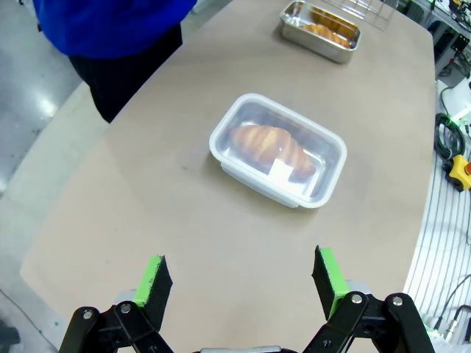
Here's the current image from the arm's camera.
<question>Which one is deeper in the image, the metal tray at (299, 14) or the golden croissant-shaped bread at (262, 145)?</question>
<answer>metal tray</answer>
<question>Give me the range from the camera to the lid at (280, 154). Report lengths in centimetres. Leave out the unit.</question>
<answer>40.3</answer>
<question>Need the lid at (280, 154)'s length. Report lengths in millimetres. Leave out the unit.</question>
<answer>196</answer>
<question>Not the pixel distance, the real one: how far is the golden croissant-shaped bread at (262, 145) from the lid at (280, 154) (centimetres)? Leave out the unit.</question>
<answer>3.1</answer>
